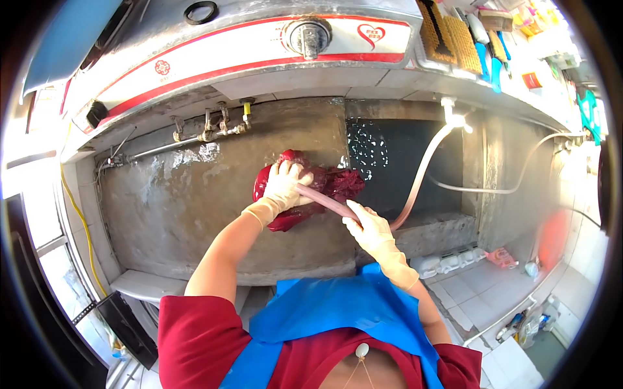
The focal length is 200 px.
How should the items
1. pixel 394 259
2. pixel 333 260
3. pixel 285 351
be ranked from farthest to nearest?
pixel 333 260
pixel 394 259
pixel 285 351

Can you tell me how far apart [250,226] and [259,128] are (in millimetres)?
310

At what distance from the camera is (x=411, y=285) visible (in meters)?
0.333

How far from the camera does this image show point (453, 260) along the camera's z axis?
118.1 cm

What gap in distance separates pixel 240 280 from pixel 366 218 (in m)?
0.504

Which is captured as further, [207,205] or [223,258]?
[207,205]

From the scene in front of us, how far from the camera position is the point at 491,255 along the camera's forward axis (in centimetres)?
105.8

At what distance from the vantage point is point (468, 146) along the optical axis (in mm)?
703

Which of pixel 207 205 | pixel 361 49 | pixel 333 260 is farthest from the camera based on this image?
pixel 333 260

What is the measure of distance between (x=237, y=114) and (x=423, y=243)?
0.849 metres

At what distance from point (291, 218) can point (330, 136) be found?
26.9cm

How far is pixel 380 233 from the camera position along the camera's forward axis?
378 mm

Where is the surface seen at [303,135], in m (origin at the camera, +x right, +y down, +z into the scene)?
(-0.019, -0.152, 0.580)

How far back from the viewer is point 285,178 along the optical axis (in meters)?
0.507

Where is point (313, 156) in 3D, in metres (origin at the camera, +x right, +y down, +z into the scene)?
(0.012, -0.090, 0.600)

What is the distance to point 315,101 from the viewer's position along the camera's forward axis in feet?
1.800

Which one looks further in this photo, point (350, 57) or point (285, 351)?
point (350, 57)

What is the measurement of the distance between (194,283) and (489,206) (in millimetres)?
1006

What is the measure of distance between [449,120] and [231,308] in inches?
24.66

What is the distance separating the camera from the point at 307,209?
0.578 metres

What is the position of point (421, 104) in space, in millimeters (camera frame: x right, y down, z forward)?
(407, -298, 604)

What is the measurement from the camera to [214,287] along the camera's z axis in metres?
0.237

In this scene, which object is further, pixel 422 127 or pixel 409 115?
pixel 422 127
